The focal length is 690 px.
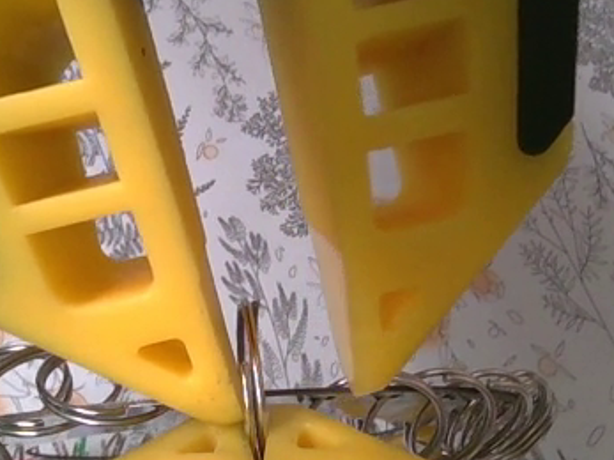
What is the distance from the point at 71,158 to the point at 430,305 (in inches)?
1.82

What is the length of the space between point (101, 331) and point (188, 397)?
0.044ft

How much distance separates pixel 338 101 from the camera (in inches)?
2.67

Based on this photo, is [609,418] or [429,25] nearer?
[429,25]

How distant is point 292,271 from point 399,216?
0.810 feet

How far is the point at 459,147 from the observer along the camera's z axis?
7.4 centimetres

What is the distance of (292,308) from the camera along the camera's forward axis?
319mm

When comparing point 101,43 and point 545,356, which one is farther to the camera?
point 545,356

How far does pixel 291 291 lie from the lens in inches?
12.67

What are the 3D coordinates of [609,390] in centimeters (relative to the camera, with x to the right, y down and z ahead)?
(14.0, 7.4, 33.8)

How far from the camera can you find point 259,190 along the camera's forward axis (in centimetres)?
33.8

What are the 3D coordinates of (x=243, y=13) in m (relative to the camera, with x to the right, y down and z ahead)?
(-0.035, -0.121, 0.375)

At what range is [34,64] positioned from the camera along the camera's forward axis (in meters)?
0.076

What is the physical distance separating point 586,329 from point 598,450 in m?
0.055

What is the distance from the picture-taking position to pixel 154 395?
3.17 inches

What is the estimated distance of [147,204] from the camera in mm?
69

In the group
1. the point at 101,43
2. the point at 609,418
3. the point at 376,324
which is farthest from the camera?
the point at 609,418

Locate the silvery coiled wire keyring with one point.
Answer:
(252, 347)
